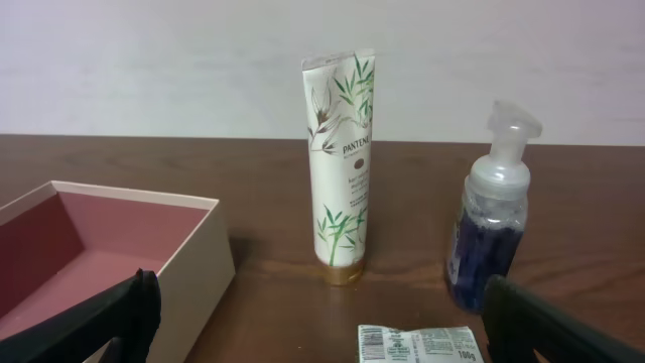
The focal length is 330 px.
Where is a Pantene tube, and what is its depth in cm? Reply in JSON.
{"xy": [340, 171], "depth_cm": 25.5}
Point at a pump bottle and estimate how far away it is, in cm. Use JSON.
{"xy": [491, 227], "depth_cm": 24.2}
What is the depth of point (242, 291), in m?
0.313
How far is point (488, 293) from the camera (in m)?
0.093
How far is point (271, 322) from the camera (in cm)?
28.3
